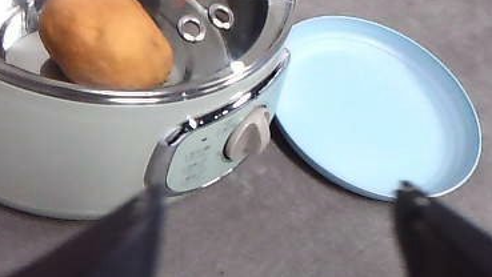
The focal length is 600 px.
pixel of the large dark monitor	Not in this picture
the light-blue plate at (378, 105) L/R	Right
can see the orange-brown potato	Yes
